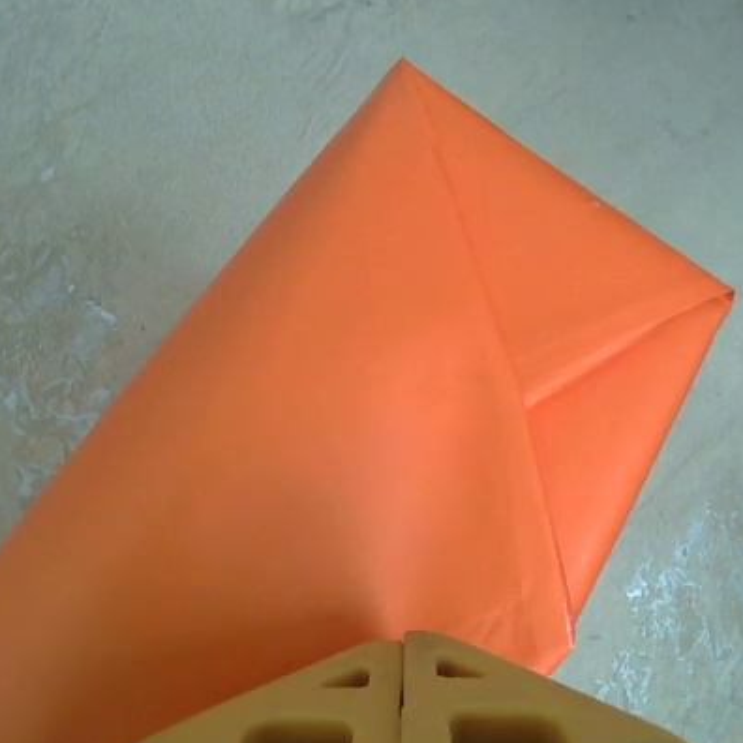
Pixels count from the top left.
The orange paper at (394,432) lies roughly 3.0 centimeters from the fingertips.
